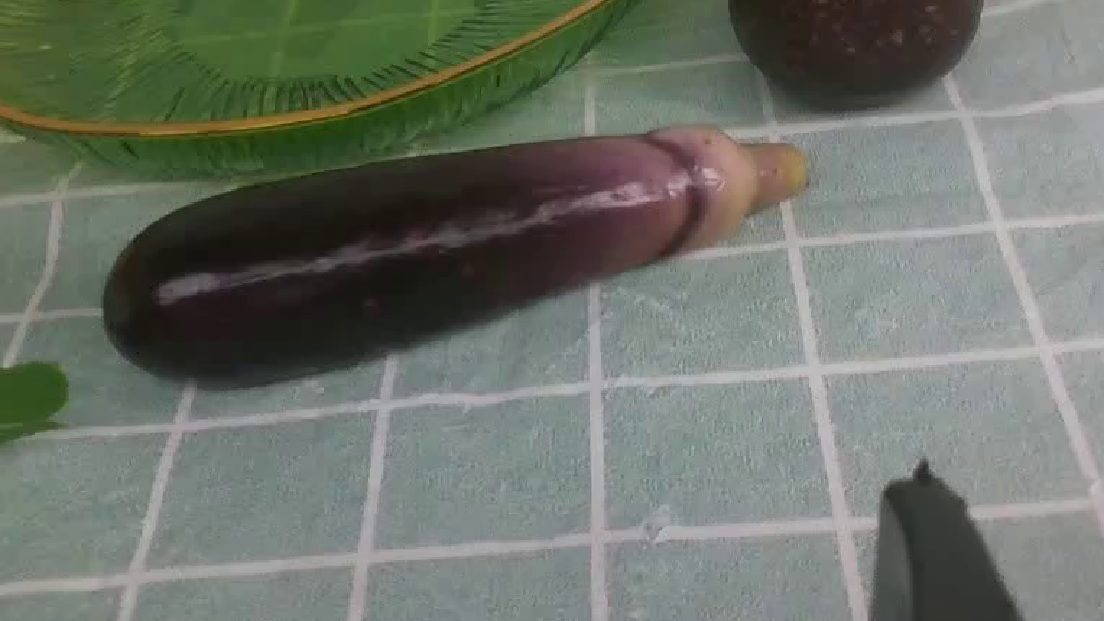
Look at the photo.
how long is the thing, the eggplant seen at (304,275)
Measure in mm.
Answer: 168 millimetres.
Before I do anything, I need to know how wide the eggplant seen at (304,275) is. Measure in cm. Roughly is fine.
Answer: 4 centimetres.
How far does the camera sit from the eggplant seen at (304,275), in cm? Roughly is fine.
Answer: 29 centimetres.
